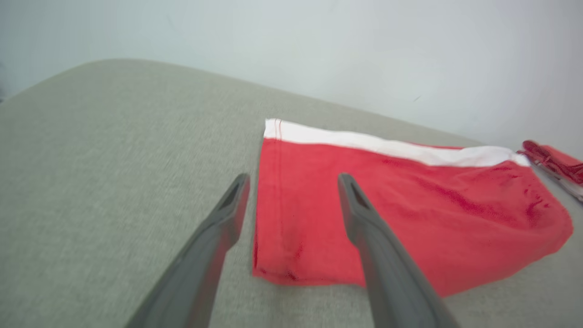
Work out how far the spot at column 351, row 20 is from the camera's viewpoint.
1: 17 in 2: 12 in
1: 17 in
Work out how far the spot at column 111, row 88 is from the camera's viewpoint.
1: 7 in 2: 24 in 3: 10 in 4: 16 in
3: 10 in
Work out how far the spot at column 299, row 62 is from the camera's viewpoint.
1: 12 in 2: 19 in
2: 19 in
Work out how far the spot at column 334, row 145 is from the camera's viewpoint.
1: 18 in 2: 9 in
2: 9 in
